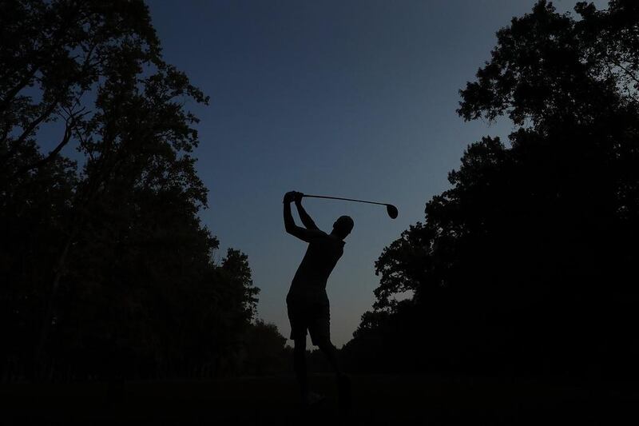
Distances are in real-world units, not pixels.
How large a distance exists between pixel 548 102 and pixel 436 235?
1705cm

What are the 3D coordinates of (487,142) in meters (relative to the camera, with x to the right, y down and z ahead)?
(11.55, -4.83, 36.00)

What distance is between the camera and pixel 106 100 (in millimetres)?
19406

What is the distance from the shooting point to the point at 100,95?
19.4 m

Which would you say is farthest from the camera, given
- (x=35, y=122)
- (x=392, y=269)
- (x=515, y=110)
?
(x=392, y=269)

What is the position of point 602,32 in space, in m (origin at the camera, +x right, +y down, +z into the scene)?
(10.12, -6.45, 18.73)

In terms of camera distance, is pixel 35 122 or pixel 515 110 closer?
pixel 35 122

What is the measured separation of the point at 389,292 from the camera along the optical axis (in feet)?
157

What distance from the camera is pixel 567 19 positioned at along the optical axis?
20203mm

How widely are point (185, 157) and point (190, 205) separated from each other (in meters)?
2.06

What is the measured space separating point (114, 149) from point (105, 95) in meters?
2.00

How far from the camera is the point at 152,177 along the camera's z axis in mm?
20594

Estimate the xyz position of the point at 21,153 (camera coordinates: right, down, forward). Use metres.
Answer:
(-10.88, -2.18, 19.11)

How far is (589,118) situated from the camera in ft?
64.7

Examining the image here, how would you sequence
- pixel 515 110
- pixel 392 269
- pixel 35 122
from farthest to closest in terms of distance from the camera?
1. pixel 392 269
2. pixel 515 110
3. pixel 35 122

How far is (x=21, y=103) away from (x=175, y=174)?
20.1 feet

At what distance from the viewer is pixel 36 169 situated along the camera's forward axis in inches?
779

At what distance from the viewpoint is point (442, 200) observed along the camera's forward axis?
4031 centimetres

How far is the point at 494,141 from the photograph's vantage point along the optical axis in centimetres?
3591

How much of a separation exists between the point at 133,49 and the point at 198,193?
6.24 metres

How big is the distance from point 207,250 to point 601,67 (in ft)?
64.5
